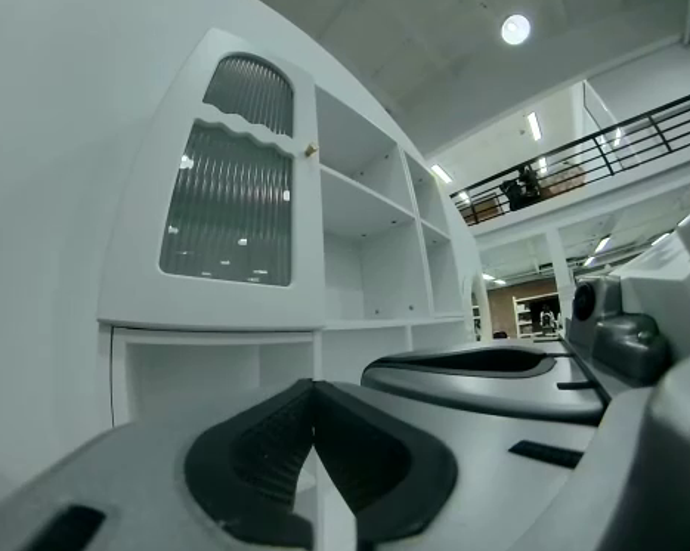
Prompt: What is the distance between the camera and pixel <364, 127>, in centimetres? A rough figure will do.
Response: It's about 68 centimetres away.

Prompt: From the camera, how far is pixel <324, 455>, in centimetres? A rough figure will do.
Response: 9 centimetres or so.

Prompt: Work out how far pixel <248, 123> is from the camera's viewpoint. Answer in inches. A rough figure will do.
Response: I'd estimate 12 inches.

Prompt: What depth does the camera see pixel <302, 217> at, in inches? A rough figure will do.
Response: Its depth is about 14 inches.

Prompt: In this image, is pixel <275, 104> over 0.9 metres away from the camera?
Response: no

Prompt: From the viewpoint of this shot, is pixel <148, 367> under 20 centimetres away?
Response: no

